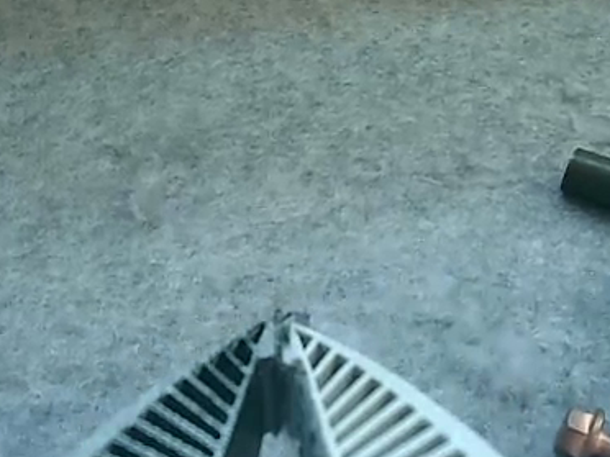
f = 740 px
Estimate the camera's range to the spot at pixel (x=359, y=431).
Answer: 10.3 centimetres
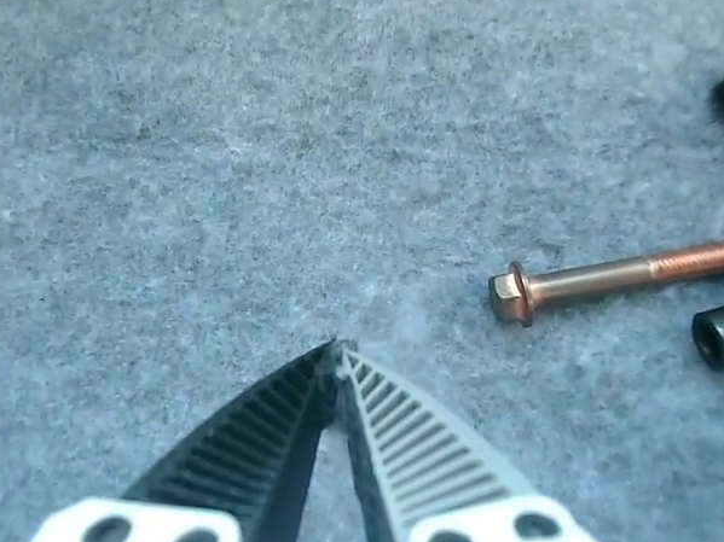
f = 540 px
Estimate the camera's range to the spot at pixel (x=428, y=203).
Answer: 18.1 centimetres
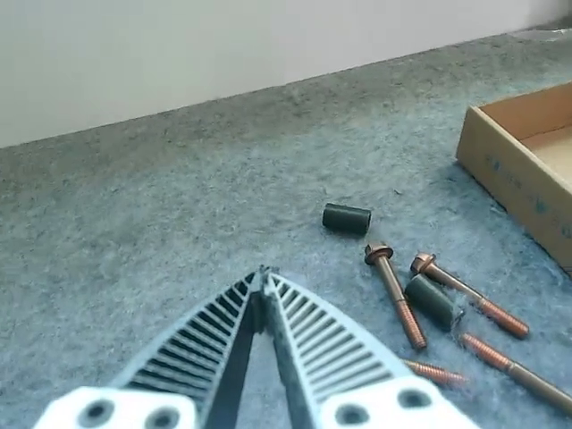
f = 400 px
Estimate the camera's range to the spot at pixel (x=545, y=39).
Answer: 48.1 centimetres
